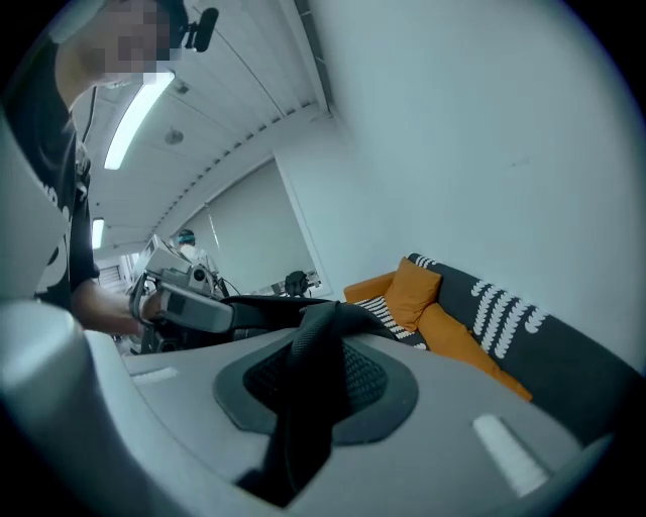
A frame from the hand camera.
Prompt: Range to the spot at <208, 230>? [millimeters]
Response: 2480 millimeters

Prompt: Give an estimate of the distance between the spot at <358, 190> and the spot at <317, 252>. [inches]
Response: 35.8 inches

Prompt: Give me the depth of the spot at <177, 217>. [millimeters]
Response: 2432 millimeters

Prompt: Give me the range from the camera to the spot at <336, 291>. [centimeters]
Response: 194.9 centimeters

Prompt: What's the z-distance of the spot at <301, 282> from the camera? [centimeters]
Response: 210.2 centimeters

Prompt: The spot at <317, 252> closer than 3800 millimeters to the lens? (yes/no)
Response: yes

